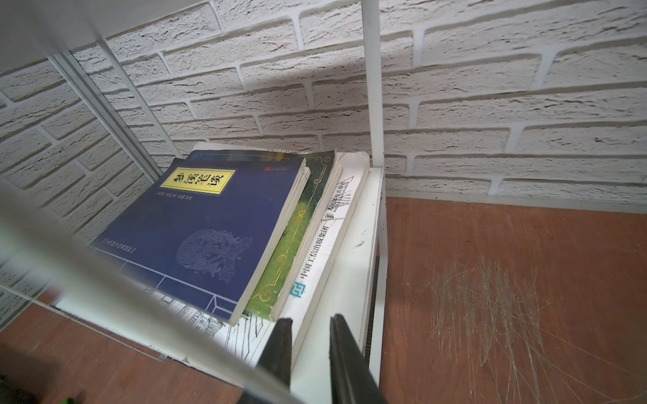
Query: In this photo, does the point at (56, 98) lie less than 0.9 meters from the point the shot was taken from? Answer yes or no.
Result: yes
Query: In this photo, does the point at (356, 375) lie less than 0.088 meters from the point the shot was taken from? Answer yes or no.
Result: yes
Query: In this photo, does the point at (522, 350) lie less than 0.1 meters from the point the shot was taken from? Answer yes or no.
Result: no
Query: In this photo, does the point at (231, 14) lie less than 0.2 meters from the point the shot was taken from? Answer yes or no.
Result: no
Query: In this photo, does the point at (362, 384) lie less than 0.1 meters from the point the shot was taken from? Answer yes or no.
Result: yes
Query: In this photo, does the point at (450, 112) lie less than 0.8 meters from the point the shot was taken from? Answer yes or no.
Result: yes
